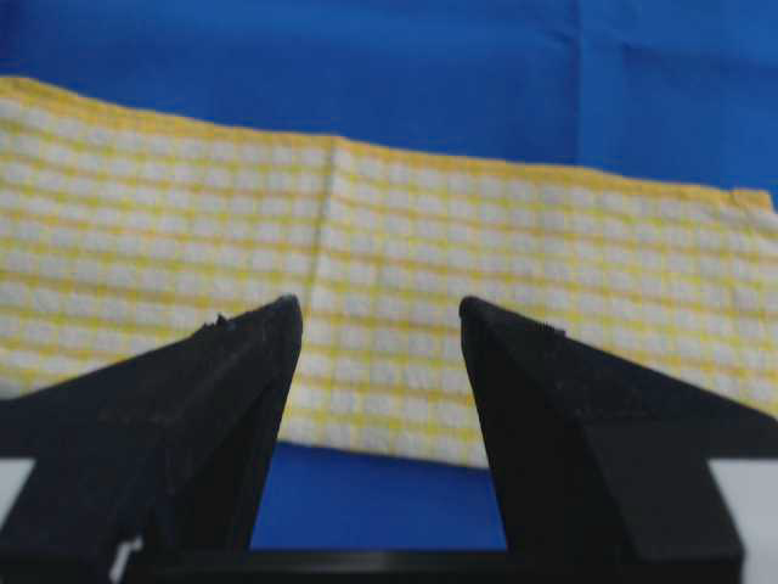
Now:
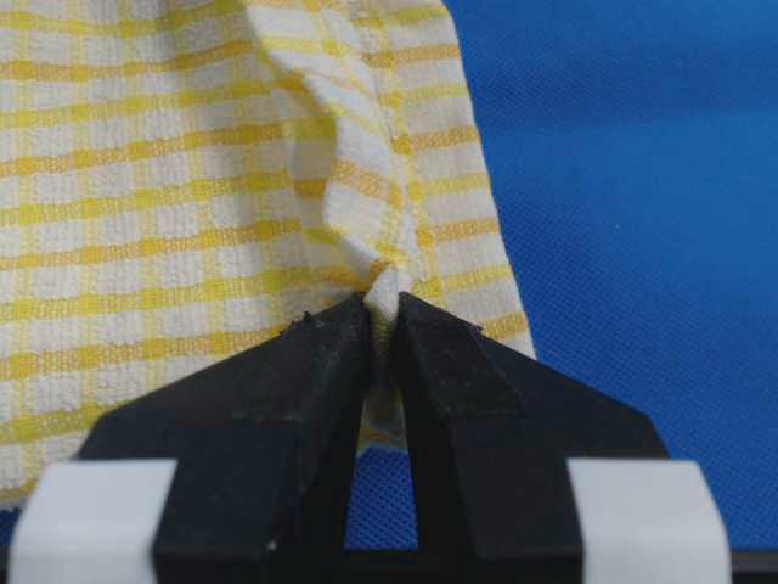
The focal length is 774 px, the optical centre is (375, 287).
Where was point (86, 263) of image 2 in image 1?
hidden
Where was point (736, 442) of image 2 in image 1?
out of view
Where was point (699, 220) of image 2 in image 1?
out of view
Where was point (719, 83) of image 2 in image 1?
out of view
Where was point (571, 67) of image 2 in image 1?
out of view
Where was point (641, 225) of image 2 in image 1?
out of view
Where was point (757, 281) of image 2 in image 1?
out of view
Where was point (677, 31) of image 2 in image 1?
out of view
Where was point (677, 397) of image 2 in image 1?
out of view
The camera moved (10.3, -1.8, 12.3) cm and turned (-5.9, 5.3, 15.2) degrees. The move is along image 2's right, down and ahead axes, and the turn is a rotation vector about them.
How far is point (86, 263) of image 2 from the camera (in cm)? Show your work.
Match in image 1: hidden, so can't triangulate
Depth by eye ~ 18.5 cm
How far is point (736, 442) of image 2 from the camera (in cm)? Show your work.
Match in image 1: out of view, so can't triangulate
Depth by eye ~ 19.1 cm
